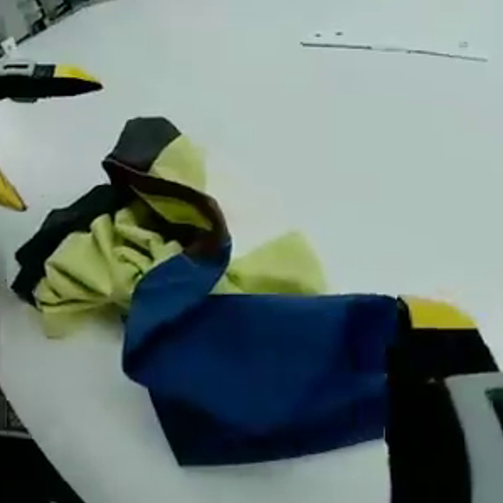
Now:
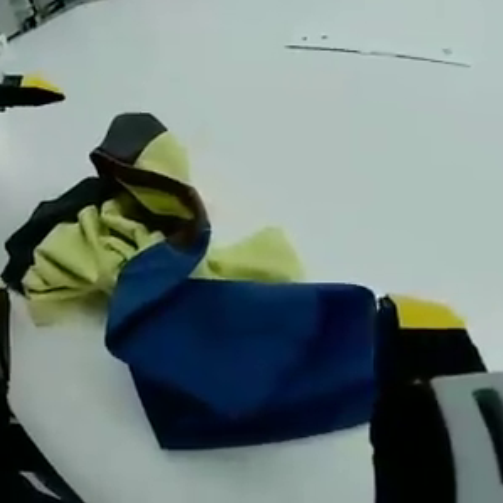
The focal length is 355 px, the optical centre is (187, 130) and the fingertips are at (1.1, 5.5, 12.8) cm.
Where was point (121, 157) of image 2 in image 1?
[135, 164]
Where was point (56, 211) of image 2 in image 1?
[67, 219]
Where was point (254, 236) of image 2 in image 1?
[276, 240]
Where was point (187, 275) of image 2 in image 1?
[208, 291]
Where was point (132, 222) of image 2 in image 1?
[147, 232]
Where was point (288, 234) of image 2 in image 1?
[309, 238]
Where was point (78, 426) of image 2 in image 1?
[92, 442]
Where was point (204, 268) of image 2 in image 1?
[225, 282]
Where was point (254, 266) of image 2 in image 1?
[276, 275]
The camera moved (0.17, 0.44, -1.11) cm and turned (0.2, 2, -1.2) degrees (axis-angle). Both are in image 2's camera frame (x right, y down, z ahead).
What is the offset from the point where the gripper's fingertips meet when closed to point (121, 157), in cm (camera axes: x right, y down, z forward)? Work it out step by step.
In image 1: (135, 164)
Lens distortion: small
With the camera's turn undone = (135, 164) rotated by (-0.2, -2, 1.2) degrees = (122, 164)
Shift in y = 164 - 157 = 7 px, too small to triangulate
Estimated depth ≈ 28.7 cm
Right of the camera = (x - centre x) · depth / focal length = (121 - 187) · 28.7 / 355 = -5.3 cm
Down from the camera = (y - centre y) · depth / focal length = (157 - 130) · 28.7 / 355 = 2.2 cm
Offset = (right, down, depth) - fingertips = (-5.3, 2.2, 28.7) - (1.1, 5.5, 12.8) = (-6.4, -3.3, 15.9) cm
Between the fingers? no
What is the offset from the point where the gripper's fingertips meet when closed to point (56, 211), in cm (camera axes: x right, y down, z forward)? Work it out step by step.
In image 1: (67, 219)
Lens distortion: too large to triangulate
Estimated depth ≈ 32.0 cm
Right of the camera ≈ -12.6 cm
Down from the camera ≈ 7.8 cm
Offset = (right, down, depth) - fingertips = (-12.6, 7.8, 32.0) - (1.1, 5.5, 12.8) = (-13.7, 2.3, 19.2) cm
Between the fingers? no
